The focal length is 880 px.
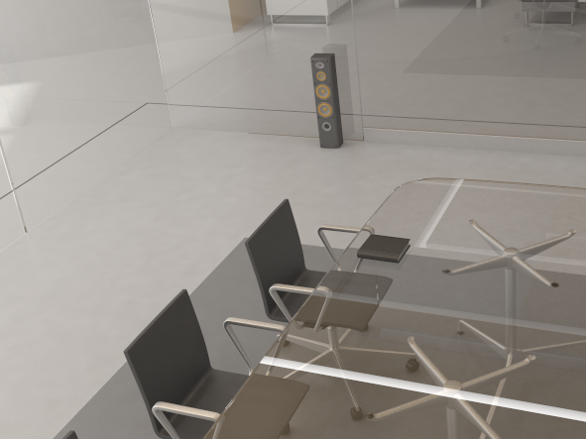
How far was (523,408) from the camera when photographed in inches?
108

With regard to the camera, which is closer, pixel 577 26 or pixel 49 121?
pixel 577 26

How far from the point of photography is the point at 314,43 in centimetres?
645

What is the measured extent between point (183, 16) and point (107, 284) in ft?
8.38

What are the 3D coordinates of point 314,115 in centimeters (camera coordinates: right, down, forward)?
(17, -80, 674)

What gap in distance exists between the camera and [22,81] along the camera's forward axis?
575 cm

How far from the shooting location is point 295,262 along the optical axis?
414cm

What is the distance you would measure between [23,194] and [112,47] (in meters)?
1.38

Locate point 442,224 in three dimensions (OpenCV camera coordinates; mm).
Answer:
(661, 22, 3862)

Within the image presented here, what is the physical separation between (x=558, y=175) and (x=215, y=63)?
279 cm

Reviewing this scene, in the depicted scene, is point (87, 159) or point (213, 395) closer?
point (213, 395)

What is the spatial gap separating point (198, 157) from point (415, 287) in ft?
11.8

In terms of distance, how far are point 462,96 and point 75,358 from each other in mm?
3209

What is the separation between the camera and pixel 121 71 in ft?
21.9

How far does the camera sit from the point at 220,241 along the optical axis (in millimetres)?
5507

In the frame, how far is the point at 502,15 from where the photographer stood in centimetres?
576

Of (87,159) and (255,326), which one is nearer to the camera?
(255,326)

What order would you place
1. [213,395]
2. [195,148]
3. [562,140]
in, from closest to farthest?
1. [213,395]
2. [562,140]
3. [195,148]

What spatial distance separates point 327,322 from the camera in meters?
3.30

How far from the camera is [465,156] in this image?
620 centimetres

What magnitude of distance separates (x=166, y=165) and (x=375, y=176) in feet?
5.40

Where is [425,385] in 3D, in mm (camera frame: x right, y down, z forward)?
(440, 550, 2902)

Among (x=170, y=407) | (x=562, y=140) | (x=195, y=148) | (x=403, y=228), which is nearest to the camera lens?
(x=170, y=407)
